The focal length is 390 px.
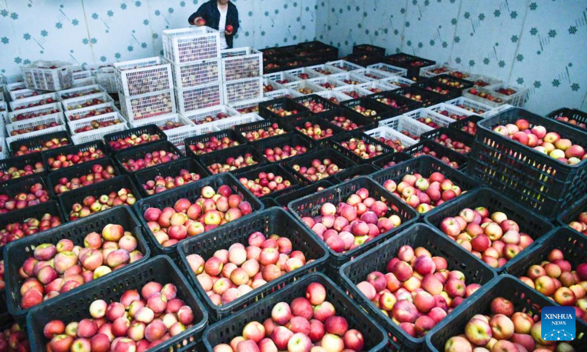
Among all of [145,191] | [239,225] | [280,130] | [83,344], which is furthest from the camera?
[280,130]

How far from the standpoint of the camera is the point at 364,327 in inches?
62.2

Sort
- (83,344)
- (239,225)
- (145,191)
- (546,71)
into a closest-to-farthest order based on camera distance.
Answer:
(83,344)
(239,225)
(145,191)
(546,71)

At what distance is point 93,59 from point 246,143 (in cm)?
365

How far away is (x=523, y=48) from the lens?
4.61 m

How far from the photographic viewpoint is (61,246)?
76.9 inches

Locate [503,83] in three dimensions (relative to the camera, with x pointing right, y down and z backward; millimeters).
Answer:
(2577, -1134, -4793)

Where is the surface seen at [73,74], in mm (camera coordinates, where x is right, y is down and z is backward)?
(-2944, -1362, -5207)

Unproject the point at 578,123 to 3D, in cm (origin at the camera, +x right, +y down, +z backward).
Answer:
(253, -47, -346)

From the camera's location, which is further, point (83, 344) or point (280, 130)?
point (280, 130)

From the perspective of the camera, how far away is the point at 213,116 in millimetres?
4293

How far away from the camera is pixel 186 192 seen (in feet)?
8.00

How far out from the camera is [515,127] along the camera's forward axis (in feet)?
8.11

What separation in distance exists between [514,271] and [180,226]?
5.60 ft

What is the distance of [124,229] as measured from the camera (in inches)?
85.0

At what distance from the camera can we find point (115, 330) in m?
1.59

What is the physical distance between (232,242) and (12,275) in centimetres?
101

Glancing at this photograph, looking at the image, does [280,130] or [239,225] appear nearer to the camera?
[239,225]

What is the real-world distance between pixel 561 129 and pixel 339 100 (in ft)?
8.67

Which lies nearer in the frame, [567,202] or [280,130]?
[567,202]

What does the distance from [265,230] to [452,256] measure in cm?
98

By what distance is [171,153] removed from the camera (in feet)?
11.0

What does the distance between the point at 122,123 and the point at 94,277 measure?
2.37m
